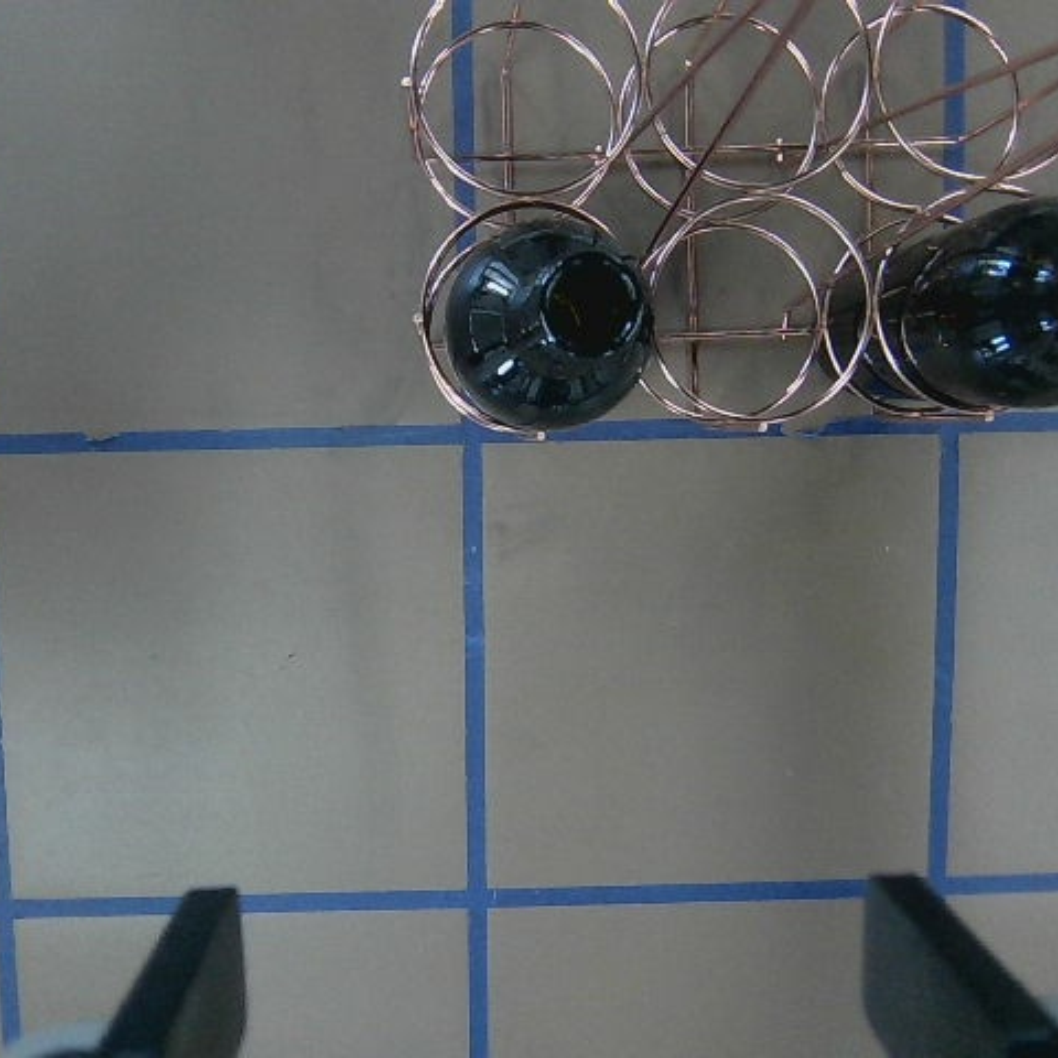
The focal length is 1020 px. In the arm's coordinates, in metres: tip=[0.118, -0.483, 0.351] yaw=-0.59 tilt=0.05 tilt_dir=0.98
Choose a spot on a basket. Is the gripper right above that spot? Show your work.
Basket: pixel (730, 133)
Spot straight below the gripper: (497, 617)
Gap right in the picture ≈ 0.117 m
Gap up in the picture ≈ 0.235 m
Picture right, in the arm's axes = (cos(yaw), sin(yaw)) = (cos(-0.59), sin(-0.59)) = (0.831, -0.556)
Picture up, in the arm's axes = (-sin(yaw), cos(yaw)) = (0.556, 0.831)
Move = gap right × picture right + gap up × picture up = 0.117 × (0.831, -0.556) + 0.235 × (0.556, 0.831) = (0.228, 0.130) m
Target = tip + move = (0.118, -0.483) + (0.228, 0.130) = (0.346, -0.353) m
Distance to move = √(0.228² + 0.130²) = 0.262 m
Lined up (within 0.02 m)? 0.262 ≥ 0.02, so no
